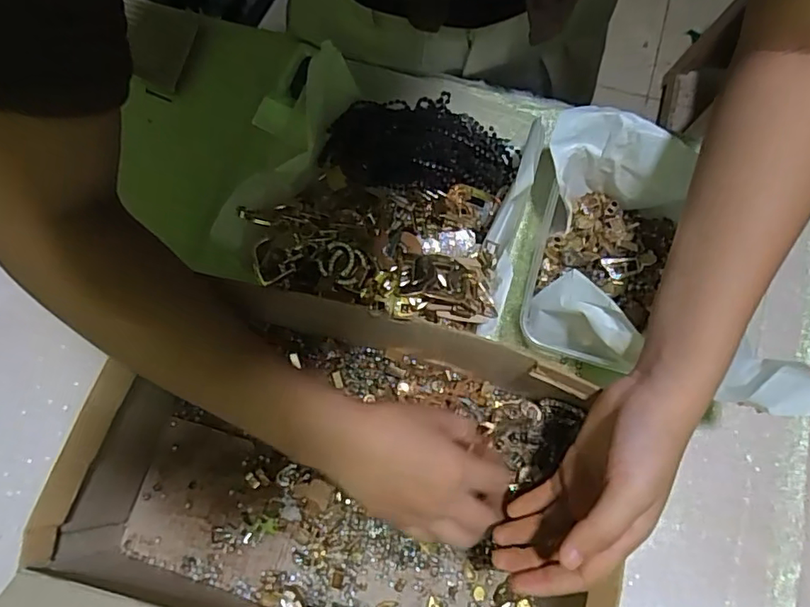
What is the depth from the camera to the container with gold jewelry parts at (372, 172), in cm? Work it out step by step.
Edges: (234, 210), (510, 281)
Physical size across the line of sight ≈ 22.8 cm
Size in pixels = √((510 − 234)² + (281 − 210)²) = 285 px
Focal length ≈ 550 px
Distance = focal length × physical size / size in pixels = 550 × 22.8 / 285 = 44.0 cm
